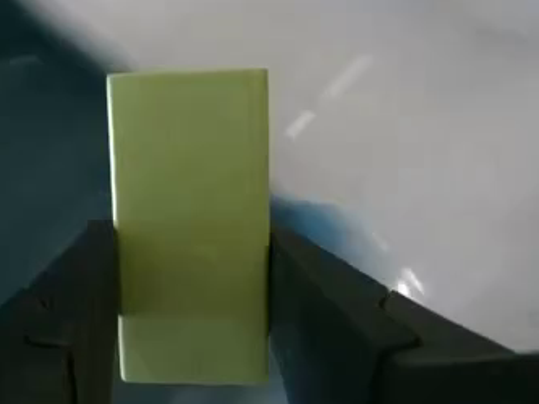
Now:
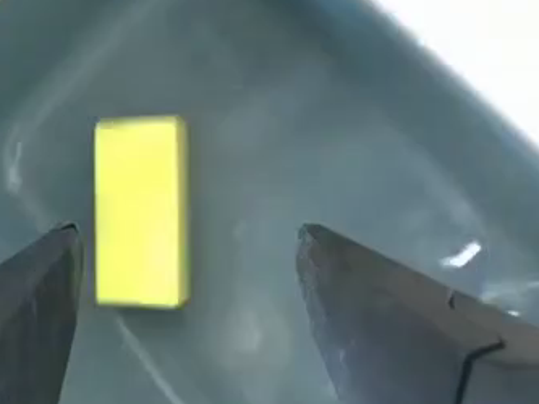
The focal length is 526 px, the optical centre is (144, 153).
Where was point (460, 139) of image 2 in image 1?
hidden
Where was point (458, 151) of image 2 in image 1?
hidden
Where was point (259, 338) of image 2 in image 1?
hidden
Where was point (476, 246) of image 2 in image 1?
hidden
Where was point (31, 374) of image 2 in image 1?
on the gripper
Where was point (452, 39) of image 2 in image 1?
hidden
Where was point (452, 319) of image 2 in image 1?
on the gripper
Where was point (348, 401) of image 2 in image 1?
on the gripper
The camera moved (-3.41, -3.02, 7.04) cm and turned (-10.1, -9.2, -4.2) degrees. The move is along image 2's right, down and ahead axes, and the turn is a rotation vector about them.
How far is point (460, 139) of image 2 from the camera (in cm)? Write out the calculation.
Match in image 1: hidden, so can't triangulate
Depth by eye: about 15.7 cm
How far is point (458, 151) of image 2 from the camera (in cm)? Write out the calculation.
Match in image 1: hidden, so can't triangulate
Depth by eye: about 16.0 cm
